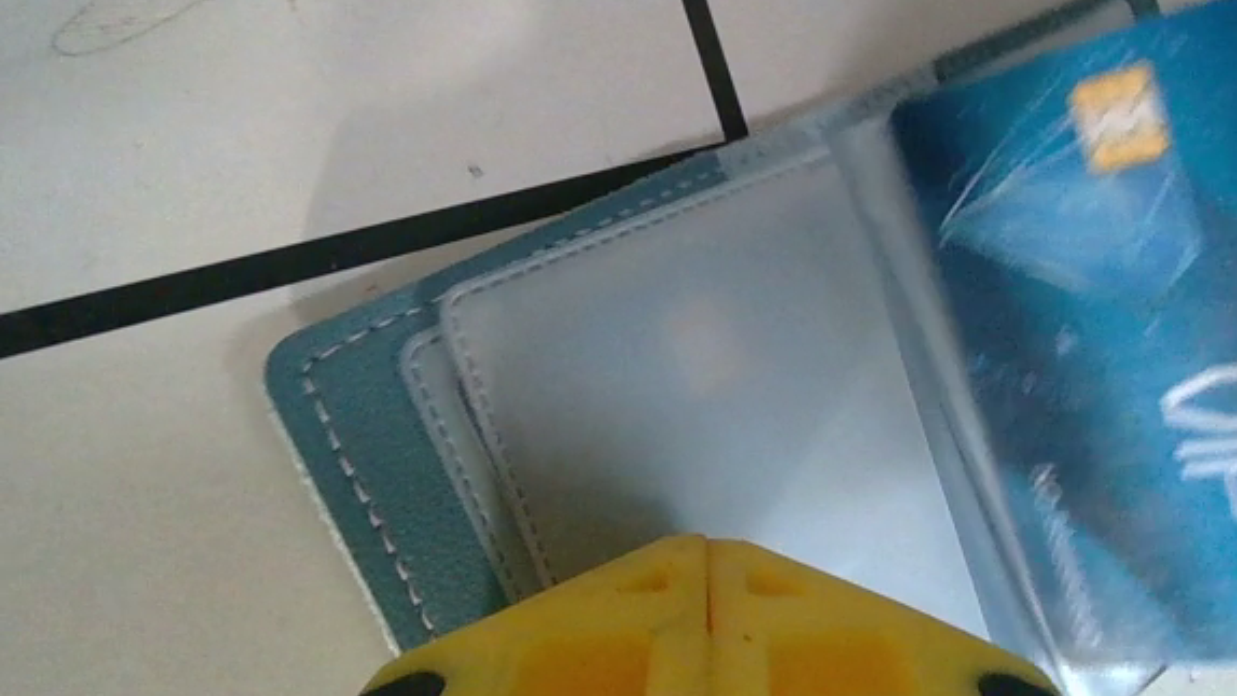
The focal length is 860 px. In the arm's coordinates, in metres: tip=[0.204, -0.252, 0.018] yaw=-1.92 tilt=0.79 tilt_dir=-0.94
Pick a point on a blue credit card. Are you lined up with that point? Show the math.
Blue credit card: pixel (1121, 378)
Spot straight below the gripper: (656, 571)
Error right in the image: about 0.049 m
Error up in the image: about 0.023 m
Image right, in the arm's axes = (cos(yaw), sin(yaw)) = (cos(-1.92), sin(-1.92)) = (-0.342, -0.940)
Image up, in the arm's axes = (-sin(yaw), cos(yaw)) = (0.940, -0.342)
Move = error right * image right + error up * image up = 0.049 * (-0.342, -0.940) + 0.023 * (0.940, -0.342) = (0.005, -0.054) m
New position = tip + move = (0.204, -0.252) + (0.005, -0.054) = (0.209, -0.306) m
Length of the move = sqrt(0.005^2 + (-0.054)^2) = 0.054 m
Lined up (within 0.02 m)? 0.054 >= 0.02, so no
